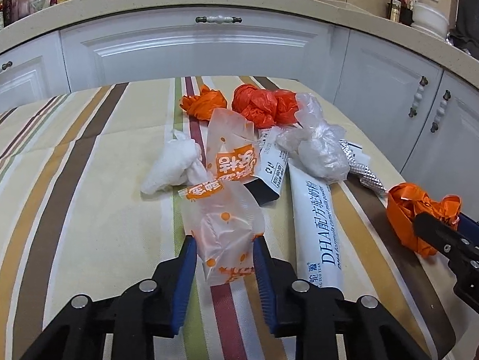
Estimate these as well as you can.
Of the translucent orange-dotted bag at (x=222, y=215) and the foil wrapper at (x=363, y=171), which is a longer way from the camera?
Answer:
The foil wrapper.
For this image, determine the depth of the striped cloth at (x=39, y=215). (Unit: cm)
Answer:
15.6 cm.
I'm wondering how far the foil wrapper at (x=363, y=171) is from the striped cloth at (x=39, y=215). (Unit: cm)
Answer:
30.4 cm.
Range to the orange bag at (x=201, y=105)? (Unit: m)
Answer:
0.258 m.
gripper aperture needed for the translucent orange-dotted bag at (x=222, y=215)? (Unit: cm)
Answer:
3.9 cm.
